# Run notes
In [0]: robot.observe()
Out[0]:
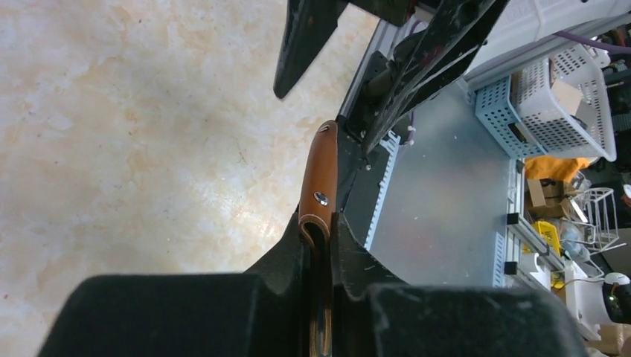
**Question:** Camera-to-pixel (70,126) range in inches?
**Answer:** 11.2

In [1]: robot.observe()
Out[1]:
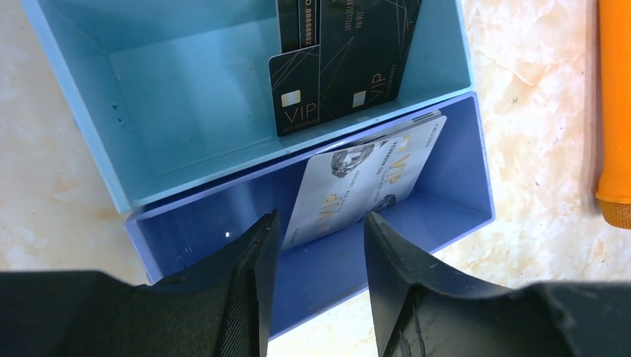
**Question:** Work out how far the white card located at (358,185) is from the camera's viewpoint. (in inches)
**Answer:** 7.0

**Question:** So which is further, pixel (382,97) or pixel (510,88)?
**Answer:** pixel (510,88)

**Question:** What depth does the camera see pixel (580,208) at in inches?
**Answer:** 12.5

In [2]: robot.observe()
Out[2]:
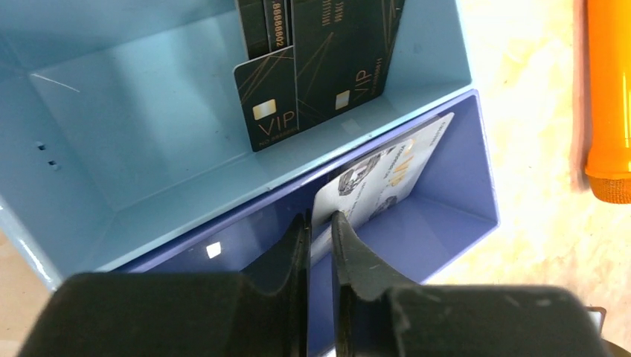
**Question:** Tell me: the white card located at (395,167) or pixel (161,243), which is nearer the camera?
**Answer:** pixel (161,243)

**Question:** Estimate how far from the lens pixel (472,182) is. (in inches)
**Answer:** 6.5

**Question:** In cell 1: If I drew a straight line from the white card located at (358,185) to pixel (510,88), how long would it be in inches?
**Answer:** 7.2

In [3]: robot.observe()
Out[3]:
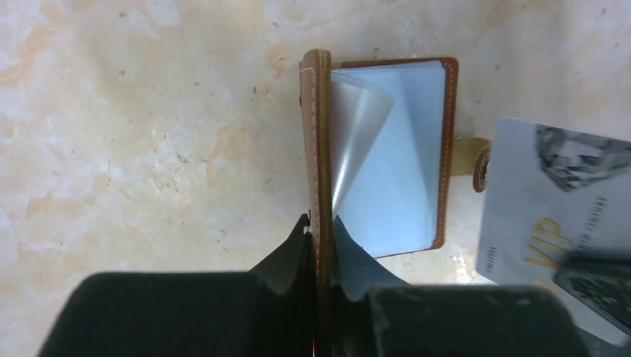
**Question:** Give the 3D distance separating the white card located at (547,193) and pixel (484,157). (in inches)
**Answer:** 2.5

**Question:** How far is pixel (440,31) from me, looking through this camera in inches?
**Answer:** 6.1

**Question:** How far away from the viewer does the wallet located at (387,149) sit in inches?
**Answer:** 6.4

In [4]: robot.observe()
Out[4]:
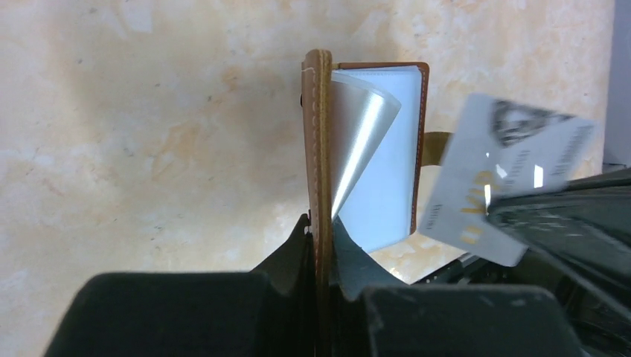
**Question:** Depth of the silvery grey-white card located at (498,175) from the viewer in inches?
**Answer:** 6.1

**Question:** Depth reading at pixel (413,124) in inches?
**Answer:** 6.7

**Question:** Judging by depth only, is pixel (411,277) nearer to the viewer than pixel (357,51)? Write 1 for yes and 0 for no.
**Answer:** 0

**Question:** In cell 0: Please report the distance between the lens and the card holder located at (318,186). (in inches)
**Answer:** 5.0

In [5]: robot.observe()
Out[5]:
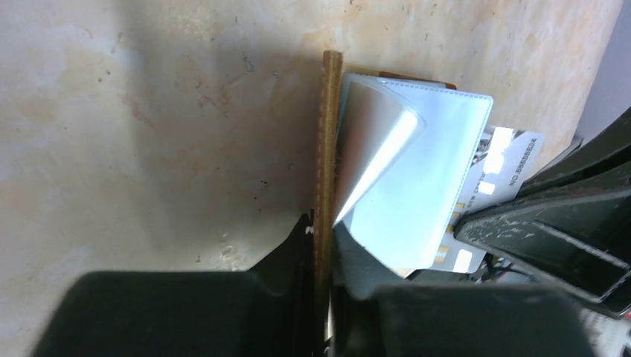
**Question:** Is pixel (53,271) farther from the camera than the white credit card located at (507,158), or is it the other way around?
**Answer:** white credit card located at (507,158)

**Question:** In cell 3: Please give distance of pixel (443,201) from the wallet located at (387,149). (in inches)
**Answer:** 1.9

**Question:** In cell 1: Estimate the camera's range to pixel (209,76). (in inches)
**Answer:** 7.1

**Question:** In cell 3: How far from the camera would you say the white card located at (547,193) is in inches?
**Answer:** 4.3

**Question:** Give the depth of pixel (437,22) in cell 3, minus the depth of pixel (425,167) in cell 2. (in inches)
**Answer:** -1.5

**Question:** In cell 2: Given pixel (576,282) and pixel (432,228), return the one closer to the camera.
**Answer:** pixel (432,228)

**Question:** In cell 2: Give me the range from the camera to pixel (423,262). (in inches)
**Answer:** 6.2

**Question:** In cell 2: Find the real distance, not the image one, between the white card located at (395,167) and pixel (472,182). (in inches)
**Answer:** 1.8

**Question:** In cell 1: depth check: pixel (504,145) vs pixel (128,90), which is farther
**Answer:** pixel (504,145)

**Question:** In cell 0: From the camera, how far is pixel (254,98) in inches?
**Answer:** 16.2

